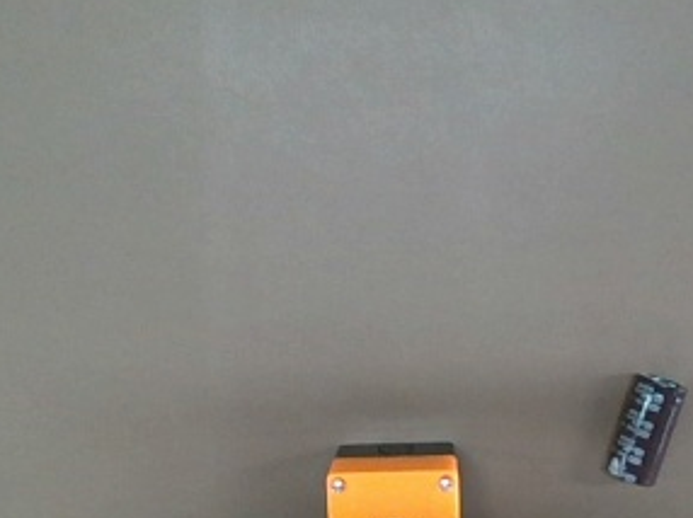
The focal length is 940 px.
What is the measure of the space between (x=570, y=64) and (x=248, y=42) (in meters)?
0.18

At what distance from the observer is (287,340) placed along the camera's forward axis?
22.14 inches

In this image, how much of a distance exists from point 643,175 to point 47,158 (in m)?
0.35

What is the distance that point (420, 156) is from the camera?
0.55 metres

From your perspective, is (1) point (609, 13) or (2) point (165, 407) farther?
(2) point (165, 407)

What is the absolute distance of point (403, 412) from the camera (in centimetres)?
55.9

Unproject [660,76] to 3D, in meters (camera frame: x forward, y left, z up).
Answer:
(0.531, -0.178, 0.103)

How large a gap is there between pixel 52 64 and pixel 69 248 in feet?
0.35

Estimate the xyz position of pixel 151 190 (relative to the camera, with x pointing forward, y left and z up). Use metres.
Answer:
(0.562, 0.113, 0.039)

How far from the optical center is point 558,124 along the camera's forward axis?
21.19 inches

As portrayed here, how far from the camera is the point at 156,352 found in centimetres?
57.0

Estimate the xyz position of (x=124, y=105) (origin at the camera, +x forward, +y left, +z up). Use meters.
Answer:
(0.559, 0.127, 0.087)

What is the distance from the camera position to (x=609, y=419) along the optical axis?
0.55m

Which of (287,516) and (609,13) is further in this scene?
(287,516)

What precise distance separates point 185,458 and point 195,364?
0.06 meters

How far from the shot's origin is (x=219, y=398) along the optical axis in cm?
56.9

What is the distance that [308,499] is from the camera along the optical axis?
1.867 feet

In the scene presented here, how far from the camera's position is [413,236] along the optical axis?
1.806ft

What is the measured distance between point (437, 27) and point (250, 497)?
0.984 ft

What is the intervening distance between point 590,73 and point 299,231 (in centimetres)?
18.9
